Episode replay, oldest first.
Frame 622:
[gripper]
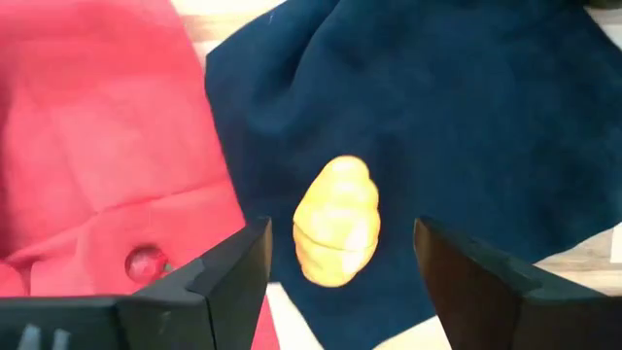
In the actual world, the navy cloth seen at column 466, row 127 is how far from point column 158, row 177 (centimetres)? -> 18.3 cm
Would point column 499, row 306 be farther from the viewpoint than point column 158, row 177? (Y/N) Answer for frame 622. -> N
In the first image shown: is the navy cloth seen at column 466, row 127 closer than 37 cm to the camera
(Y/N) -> Y
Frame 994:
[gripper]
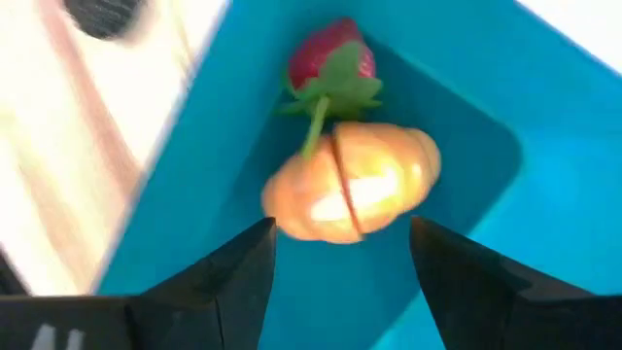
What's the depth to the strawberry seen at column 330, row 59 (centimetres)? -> 9.8 cm
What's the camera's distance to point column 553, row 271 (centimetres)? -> 14.6 cm
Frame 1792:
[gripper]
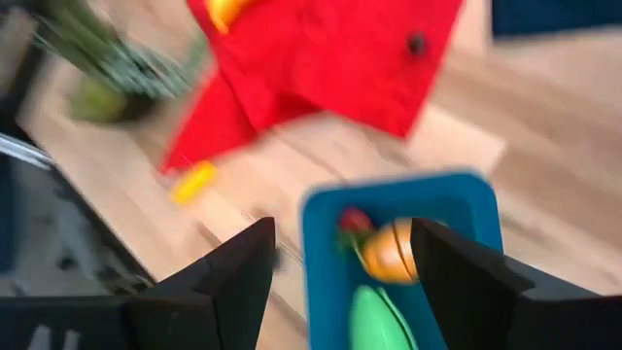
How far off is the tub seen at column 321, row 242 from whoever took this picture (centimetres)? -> 24.3 cm
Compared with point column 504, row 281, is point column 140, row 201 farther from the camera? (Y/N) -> Y
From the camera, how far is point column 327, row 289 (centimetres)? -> 24.1 cm
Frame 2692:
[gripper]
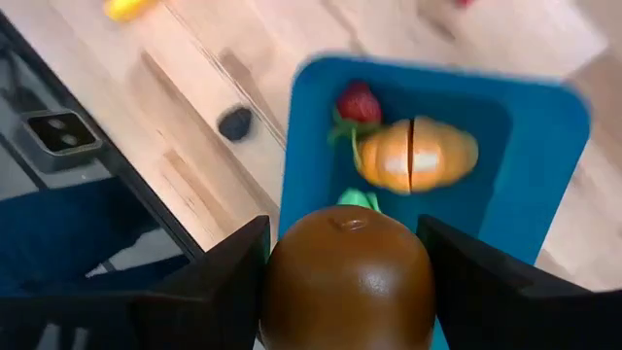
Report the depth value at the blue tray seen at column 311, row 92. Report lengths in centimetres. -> 16.9 cm
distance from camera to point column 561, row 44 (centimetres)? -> 16.9 cm
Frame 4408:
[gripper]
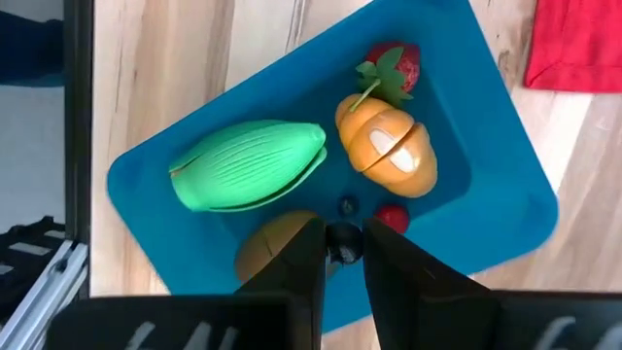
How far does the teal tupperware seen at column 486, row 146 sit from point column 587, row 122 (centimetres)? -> 7.4 cm
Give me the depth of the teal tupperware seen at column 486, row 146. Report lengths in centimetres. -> 16.8 cm
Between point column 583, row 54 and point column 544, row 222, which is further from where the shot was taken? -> point column 583, row 54
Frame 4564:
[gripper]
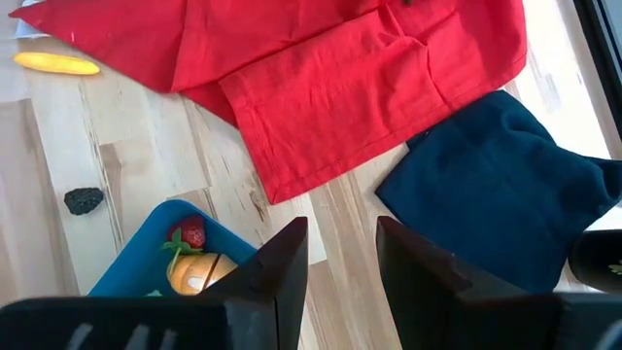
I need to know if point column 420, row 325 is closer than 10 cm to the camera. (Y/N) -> Y
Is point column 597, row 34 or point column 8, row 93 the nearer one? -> point column 8, row 93
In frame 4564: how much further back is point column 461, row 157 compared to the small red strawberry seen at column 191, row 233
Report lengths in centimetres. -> 8.1 cm
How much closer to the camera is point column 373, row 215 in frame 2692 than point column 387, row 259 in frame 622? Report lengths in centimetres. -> 10.0 cm
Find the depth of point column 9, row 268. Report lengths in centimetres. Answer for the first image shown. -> 19.1 cm
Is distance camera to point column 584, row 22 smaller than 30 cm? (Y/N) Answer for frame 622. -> Y
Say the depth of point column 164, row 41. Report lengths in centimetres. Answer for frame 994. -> 13.2 cm
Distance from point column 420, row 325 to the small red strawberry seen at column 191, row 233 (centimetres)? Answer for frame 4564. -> 23.4 cm
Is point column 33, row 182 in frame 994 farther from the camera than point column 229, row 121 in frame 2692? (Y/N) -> N
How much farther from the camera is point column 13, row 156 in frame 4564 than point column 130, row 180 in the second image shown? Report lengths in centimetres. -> 12.0 cm
